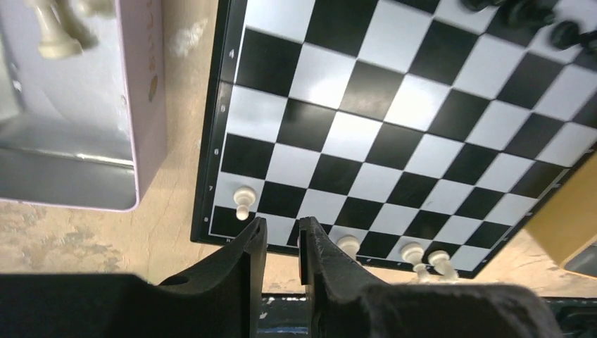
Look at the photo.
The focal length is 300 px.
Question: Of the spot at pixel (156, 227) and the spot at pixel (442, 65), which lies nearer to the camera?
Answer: the spot at pixel (442, 65)

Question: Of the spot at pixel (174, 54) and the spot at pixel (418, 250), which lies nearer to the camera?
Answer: the spot at pixel (174, 54)

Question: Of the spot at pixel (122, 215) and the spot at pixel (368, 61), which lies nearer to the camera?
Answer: the spot at pixel (368, 61)

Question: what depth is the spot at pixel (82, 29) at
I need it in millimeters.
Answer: 165 mm

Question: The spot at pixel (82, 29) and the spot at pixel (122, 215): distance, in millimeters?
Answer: 143 mm

